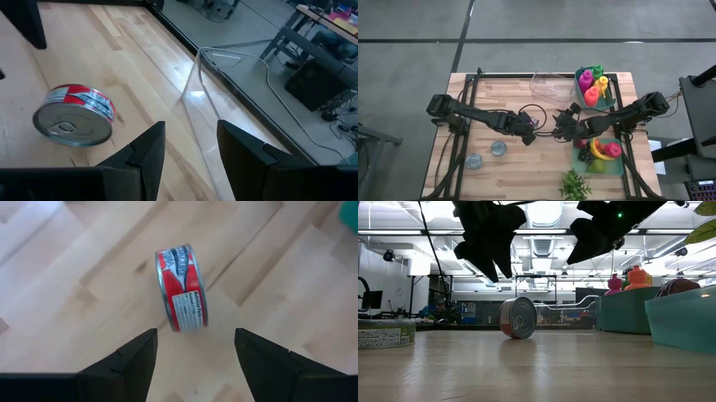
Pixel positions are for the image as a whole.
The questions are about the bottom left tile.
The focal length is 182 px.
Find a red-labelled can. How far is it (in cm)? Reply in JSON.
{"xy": [182, 287], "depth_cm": 14.4}
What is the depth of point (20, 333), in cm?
21.9
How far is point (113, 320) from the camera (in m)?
0.222
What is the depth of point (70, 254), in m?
0.234
